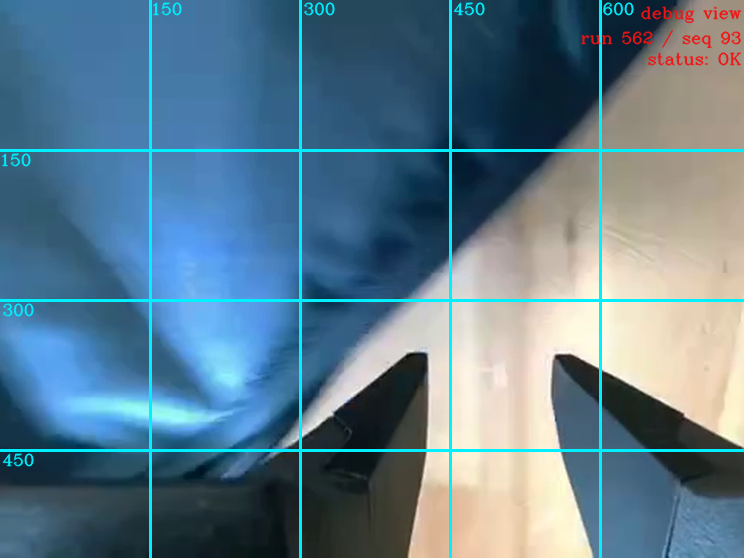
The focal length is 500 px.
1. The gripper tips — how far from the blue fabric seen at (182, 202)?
Approximately 138 mm.
